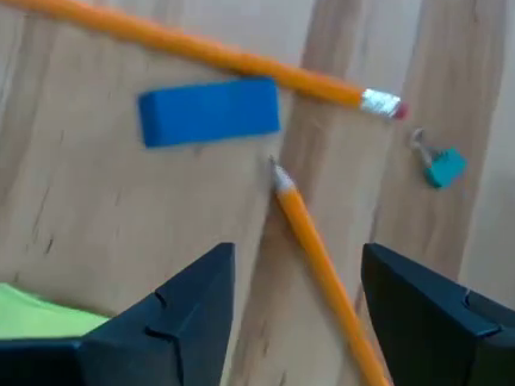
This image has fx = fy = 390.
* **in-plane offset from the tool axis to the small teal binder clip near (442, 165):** Right: 6 cm, up: 1 cm.
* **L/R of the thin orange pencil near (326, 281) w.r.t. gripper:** Right.
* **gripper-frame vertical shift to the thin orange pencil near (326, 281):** Down: 3 cm.
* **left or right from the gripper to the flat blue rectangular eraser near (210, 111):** Left.
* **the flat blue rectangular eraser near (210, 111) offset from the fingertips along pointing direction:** 4 cm.
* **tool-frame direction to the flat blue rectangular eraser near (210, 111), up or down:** Up.
